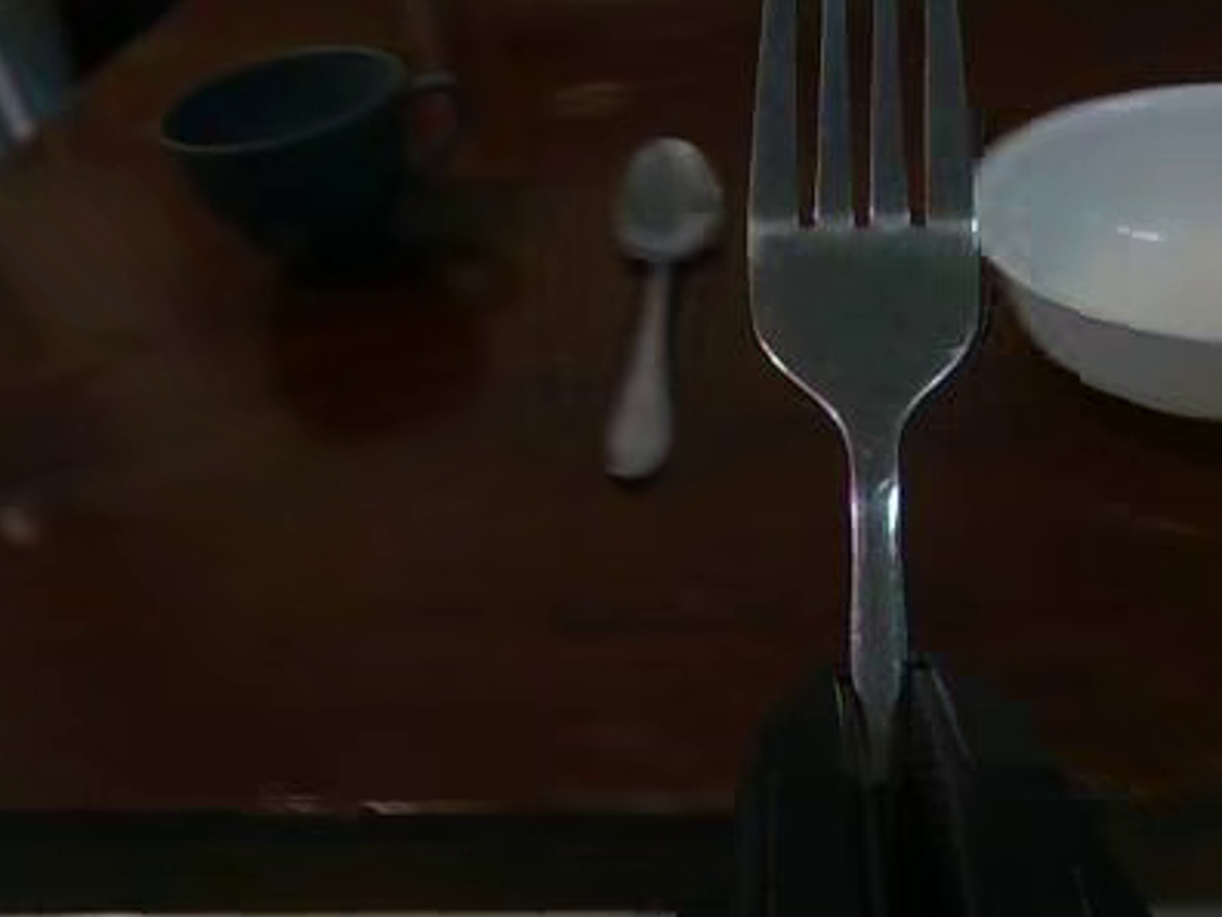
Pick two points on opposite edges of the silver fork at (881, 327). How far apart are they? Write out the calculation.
Physical span ≈ 2.3 cm
Opposite edges: (754, 327), (979, 327)
Span in pixels = 979 - 754 = 225 px
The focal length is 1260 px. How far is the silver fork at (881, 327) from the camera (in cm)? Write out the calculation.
Distance from the camera = focal length * physical span / span in pixels = 1260 * 2.3 / 225 = 12.9 cm
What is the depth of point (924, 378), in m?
0.13
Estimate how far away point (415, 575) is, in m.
0.34
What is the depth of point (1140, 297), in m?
0.37
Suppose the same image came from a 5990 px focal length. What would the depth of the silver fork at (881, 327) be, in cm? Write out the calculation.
Distance from the camera = focal length * physical span / span in pixels = 5990 * 2.3 / 225 = 61.2 cm
